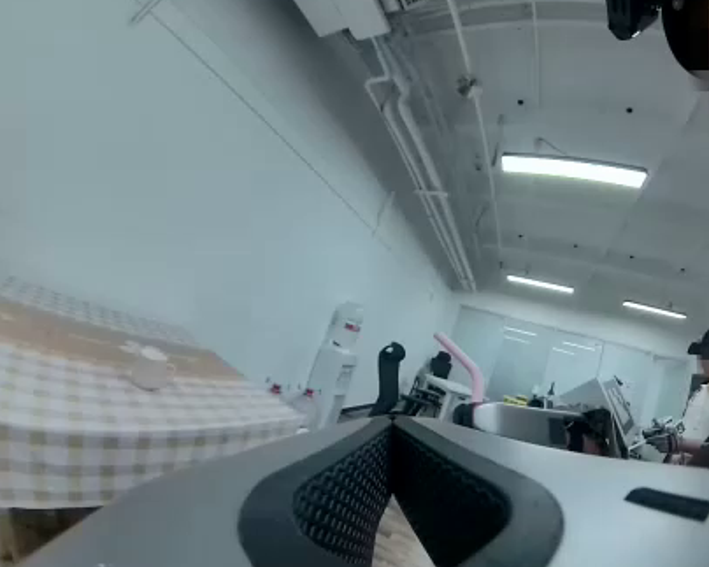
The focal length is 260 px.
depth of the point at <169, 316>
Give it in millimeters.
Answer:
1254 millimeters
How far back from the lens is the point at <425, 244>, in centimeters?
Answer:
336.1 centimeters
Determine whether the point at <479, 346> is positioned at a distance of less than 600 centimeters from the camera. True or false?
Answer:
true
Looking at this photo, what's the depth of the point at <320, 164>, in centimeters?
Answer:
177.2 centimeters
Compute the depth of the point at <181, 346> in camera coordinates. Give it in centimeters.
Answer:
108.9 centimeters
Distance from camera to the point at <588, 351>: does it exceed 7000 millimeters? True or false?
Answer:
false
